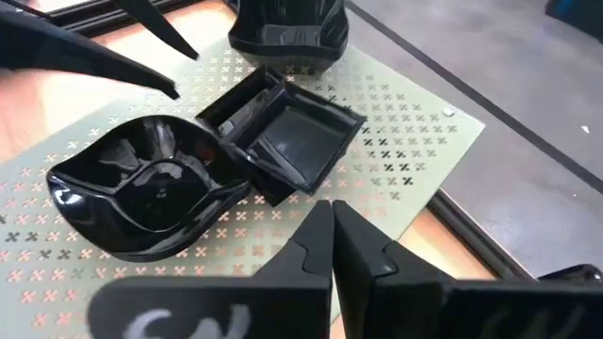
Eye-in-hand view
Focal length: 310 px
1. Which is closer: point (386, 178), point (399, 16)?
The closer one is point (386, 178).
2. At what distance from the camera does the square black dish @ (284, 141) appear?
Maybe 0.200 m.
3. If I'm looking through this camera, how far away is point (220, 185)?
I'd estimate 0.190 m.
